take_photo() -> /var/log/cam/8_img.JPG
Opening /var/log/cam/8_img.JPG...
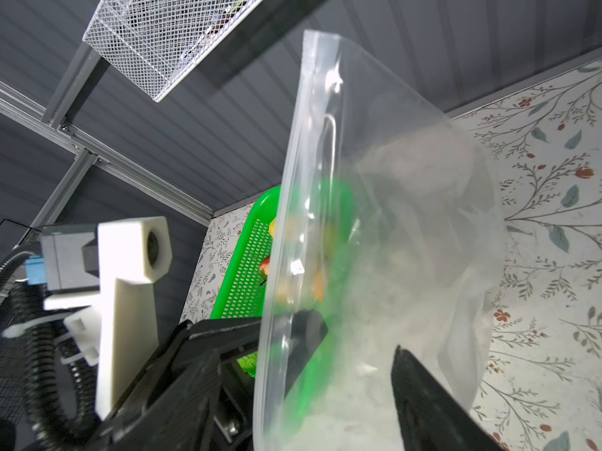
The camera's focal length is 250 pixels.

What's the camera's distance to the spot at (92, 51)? 18.4 inches.
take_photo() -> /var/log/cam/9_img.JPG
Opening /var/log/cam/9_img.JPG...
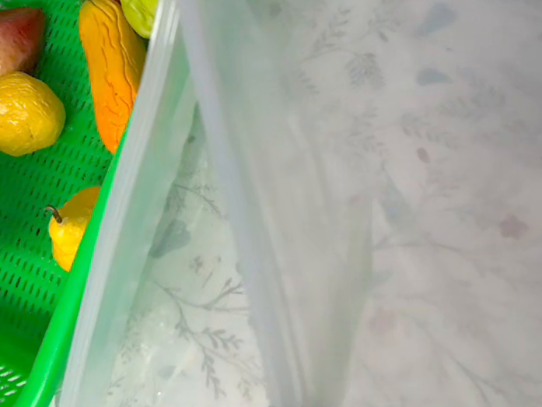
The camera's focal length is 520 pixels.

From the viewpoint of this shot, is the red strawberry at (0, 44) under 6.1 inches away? No.
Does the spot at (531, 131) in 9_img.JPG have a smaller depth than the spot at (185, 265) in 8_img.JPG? Yes.
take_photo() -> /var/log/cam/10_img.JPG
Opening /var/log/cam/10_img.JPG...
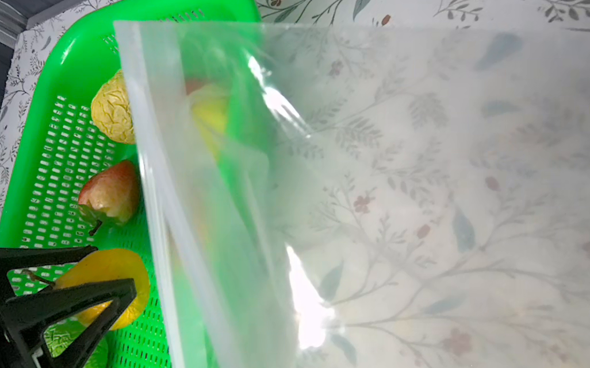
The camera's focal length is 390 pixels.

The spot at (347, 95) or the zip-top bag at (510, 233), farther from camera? The spot at (347, 95).
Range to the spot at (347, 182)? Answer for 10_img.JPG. 11.9 inches.
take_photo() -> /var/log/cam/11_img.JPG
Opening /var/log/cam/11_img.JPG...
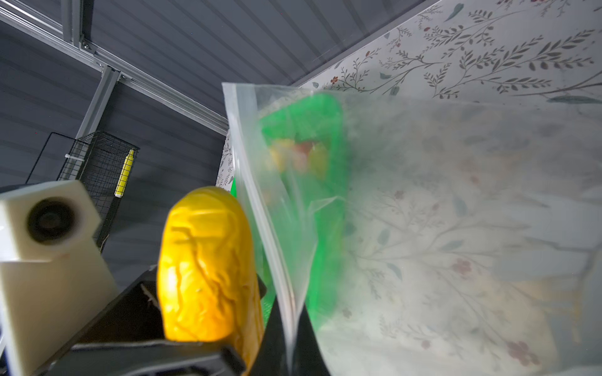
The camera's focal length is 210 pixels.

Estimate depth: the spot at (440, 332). 9.3 inches.
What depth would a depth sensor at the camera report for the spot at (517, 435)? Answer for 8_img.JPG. 10.4 inches.
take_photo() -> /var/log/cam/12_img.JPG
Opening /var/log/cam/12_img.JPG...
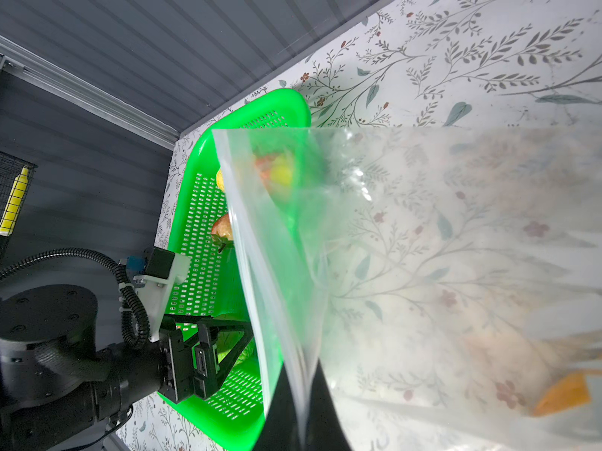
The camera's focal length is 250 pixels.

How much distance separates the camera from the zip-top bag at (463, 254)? 9.4 inches.
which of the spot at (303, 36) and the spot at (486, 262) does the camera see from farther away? The spot at (303, 36).
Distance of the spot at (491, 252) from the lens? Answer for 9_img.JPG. 11.7 inches.
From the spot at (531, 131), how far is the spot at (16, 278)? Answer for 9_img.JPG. 14.2 inches.
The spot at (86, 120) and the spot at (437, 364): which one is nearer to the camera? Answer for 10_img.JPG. The spot at (437, 364).
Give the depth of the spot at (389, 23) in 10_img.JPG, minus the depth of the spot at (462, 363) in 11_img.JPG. 4.2 inches.
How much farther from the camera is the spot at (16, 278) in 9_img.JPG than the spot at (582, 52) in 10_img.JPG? 5.6 inches.
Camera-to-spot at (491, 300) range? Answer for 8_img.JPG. 12.6 inches.
